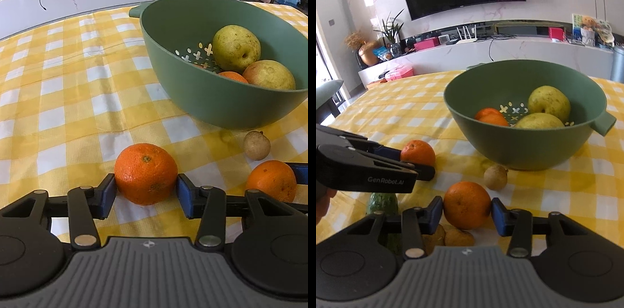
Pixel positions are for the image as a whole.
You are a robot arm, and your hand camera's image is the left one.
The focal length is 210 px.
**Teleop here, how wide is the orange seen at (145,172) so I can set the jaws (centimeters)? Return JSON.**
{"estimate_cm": 4.2}

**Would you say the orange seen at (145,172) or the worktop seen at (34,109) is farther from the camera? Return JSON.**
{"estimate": "worktop"}

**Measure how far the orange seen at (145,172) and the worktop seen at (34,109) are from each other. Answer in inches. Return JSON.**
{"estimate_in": 6.3}

